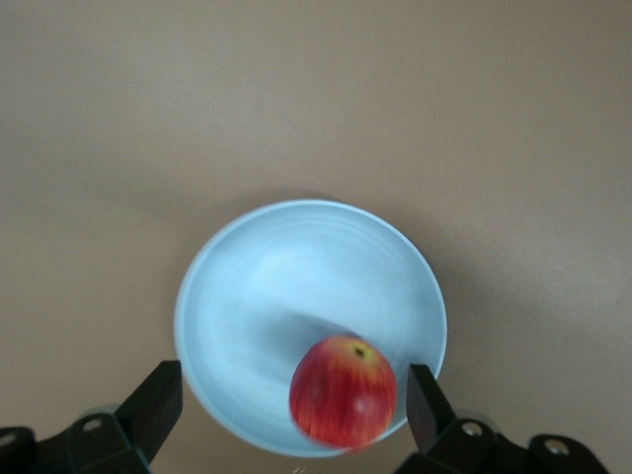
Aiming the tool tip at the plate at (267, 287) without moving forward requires 3.0 cm left and 1.5 cm up.
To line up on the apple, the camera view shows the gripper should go down.
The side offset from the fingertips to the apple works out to 2.6 cm right.
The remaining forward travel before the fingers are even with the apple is 7.9 cm.
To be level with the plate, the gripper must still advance 13.3 cm.
